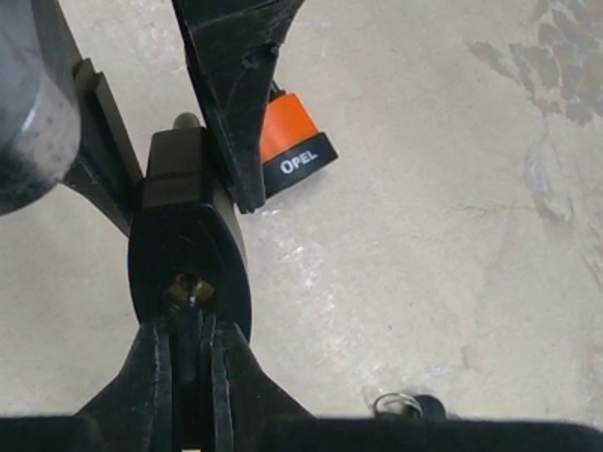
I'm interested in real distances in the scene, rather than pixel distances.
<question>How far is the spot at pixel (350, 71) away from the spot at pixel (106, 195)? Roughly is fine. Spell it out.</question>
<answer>twenty-four centimetres</answer>
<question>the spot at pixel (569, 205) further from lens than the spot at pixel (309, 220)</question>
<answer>yes</answer>
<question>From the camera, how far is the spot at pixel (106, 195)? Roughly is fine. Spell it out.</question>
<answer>sixteen centimetres</answer>
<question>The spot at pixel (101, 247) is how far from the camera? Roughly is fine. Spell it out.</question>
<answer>thirty-one centimetres</answer>
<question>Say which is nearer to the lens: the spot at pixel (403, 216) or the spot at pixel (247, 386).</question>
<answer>the spot at pixel (247, 386)</answer>
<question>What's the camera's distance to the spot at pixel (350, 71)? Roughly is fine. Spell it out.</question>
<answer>thirty-seven centimetres</answer>
